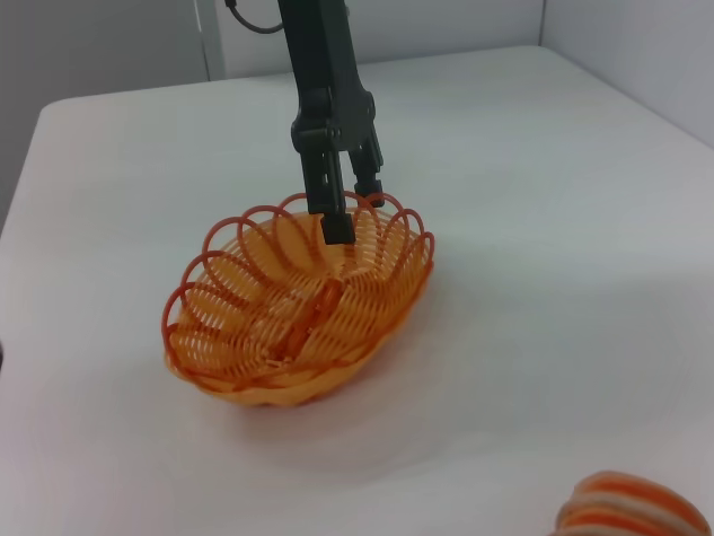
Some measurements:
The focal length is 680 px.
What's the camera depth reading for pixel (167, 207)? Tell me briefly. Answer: Estimated at 542 millimetres.
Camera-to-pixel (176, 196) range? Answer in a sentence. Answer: Its depth is about 556 millimetres.
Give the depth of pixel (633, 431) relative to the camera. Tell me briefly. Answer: About 335 millimetres from the camera.
